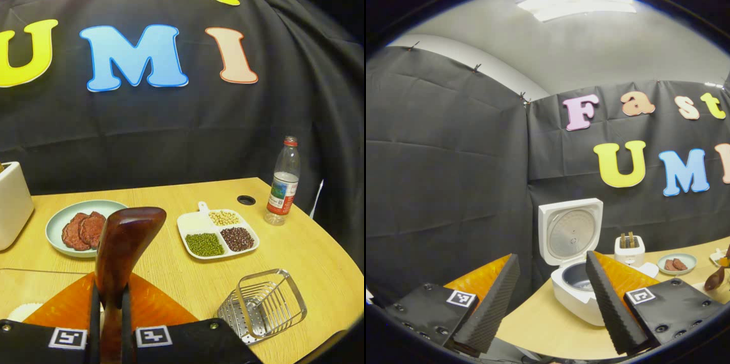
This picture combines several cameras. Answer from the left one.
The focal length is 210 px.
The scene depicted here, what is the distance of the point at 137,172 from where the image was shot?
714 mm

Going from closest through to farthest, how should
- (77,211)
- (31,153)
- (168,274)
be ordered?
(168,274) < (77,211) < (31,153)

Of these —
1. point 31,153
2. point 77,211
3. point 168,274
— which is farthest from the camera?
point 31,153

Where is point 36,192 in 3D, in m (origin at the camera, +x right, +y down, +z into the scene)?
(-0.528, 0.043, 0.617)

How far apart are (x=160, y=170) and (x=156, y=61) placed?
17.54 inches

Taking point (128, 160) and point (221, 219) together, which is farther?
point (128, 160)

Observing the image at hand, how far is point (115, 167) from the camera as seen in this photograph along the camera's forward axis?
684 millimetres

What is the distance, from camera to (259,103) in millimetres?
749

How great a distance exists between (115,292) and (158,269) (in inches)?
10.04

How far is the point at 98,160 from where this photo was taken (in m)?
0.655

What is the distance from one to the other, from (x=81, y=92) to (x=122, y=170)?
33.7 centimetres

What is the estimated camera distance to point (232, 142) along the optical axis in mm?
779

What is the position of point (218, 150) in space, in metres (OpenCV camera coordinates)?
(0.144, -0.131, 0.774)

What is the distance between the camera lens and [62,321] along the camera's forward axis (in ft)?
0.203

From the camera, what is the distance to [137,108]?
0.638m

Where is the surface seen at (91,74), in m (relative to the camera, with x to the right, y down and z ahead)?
(-0.263, -0.410, 0.546)

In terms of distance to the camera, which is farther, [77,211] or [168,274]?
[77,211]

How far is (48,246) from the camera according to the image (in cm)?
34.4

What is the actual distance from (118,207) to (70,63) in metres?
0.559

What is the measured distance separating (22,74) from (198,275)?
0.814m

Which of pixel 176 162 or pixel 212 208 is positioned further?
pixel 176 162

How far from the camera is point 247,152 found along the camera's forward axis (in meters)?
0.814

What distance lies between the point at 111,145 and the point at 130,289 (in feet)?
2.039
